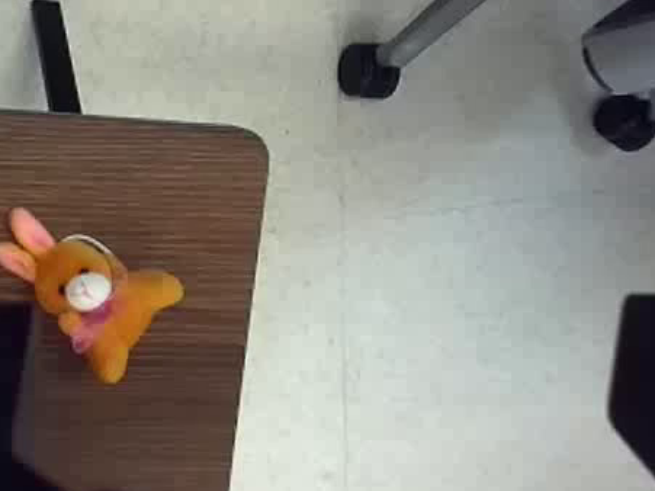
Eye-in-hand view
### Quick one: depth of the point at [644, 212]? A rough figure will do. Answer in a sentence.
It's 1.5m away.

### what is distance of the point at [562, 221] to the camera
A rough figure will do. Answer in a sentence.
It's 1.5m away.

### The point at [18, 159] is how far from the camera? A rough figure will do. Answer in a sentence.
I'd estimate 0.5m.

